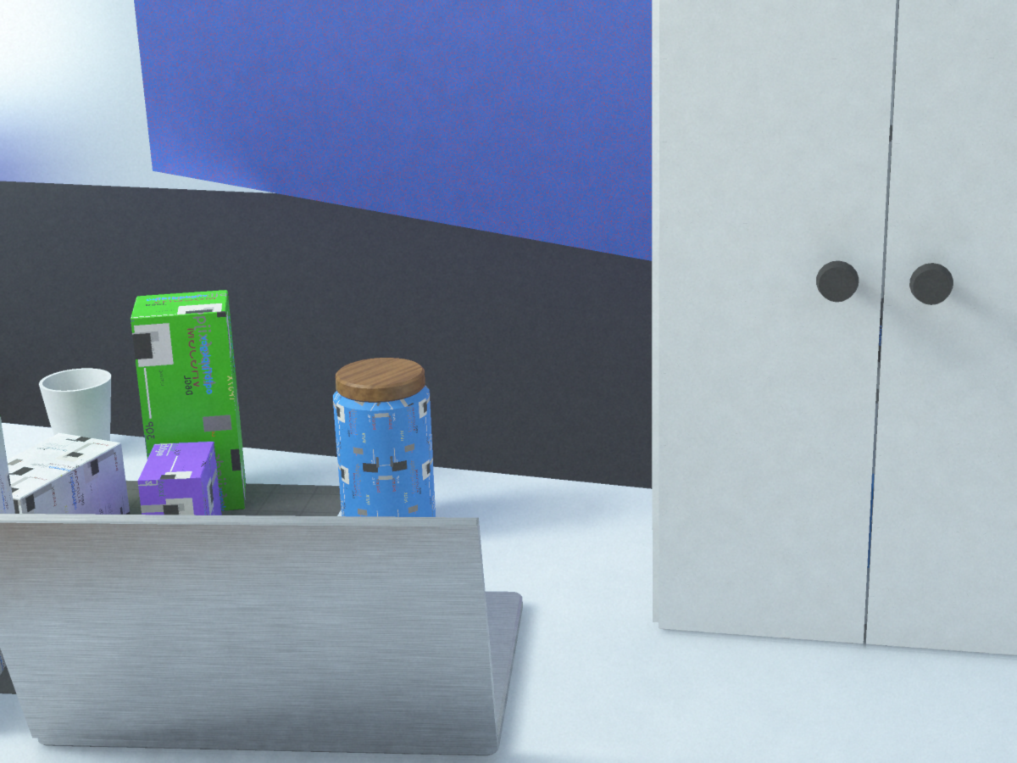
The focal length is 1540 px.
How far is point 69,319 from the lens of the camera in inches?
183.16

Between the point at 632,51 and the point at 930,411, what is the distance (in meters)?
3.985

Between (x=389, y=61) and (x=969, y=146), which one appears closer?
(x=969, y=146)

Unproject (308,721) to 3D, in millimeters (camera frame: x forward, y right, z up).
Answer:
(998, -130, -219)

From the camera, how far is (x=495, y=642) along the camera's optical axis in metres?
1.123

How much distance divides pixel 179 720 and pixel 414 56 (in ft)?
15.502

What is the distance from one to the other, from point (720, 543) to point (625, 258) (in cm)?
403.7

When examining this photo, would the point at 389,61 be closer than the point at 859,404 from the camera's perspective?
No

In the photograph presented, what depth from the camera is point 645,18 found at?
482.7cm

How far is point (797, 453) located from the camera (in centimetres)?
108.5

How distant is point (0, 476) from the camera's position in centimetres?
113.8

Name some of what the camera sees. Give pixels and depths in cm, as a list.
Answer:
- jar (384, 439): 127.1 cm
- box (191, 380): 134.3 cm

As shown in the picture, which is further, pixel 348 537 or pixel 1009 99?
pixel 1009 99

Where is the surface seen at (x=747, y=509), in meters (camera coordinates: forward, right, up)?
(1.107, 0.171, -0.092)

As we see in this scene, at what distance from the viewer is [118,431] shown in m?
3.746

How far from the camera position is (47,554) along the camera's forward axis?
92.6cm

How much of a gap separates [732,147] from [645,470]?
7.949 feet

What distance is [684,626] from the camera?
1149 mm
